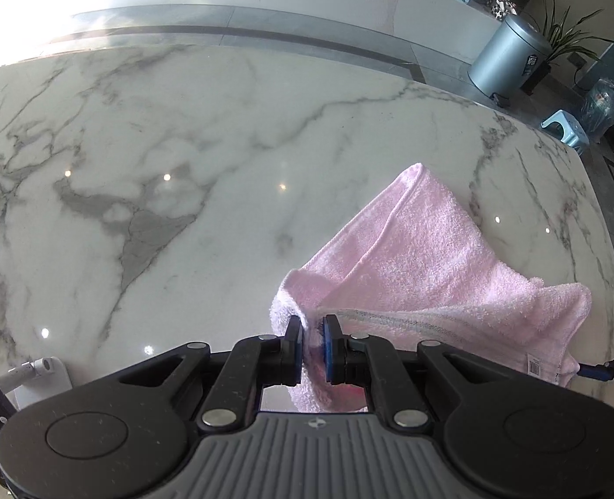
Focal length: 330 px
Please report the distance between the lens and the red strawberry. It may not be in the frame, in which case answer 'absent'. absent
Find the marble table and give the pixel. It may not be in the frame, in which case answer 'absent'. x=156, y=164
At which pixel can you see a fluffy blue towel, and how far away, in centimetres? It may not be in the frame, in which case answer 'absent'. absent
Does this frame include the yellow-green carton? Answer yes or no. no
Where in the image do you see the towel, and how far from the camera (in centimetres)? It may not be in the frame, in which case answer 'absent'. x=423, y=261, 27.9 cm
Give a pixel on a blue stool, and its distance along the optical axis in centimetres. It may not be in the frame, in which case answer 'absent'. x=565, y=127, 115.3 cm
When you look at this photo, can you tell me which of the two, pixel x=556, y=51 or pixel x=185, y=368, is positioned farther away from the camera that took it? pixel x=556, y=51
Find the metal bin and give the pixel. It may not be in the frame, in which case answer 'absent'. x=512, y=57
